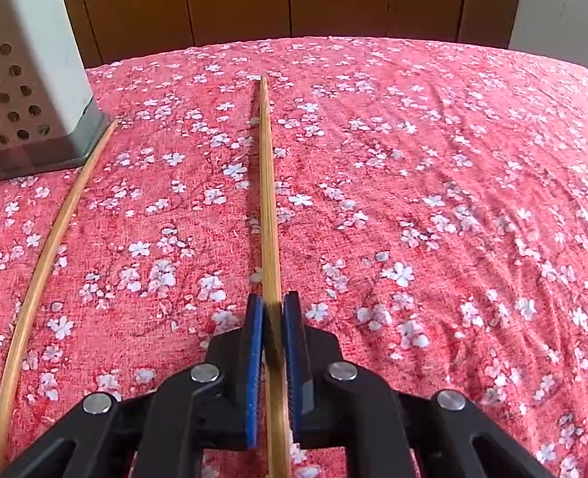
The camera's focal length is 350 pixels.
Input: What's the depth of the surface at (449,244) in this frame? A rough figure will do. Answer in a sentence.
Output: I'd say 0.15 m.
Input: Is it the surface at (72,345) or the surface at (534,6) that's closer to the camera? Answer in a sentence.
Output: The surface at (72,345) is in front.
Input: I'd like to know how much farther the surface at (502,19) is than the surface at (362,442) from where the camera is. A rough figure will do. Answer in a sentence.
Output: The surface at (502,19) is 1.17 m farther back.
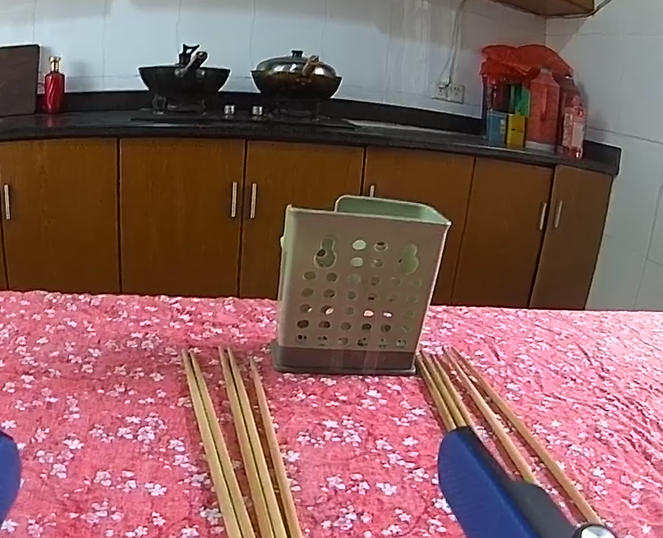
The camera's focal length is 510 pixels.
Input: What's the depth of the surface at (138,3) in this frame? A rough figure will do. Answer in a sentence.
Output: I'd say 1.69 m.
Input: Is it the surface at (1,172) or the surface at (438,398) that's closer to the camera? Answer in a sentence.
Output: The surface at (438,398) is in front.
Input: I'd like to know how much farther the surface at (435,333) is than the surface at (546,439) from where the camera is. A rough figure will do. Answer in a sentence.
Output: The surface at (435,333) is 0.17 m farther back.
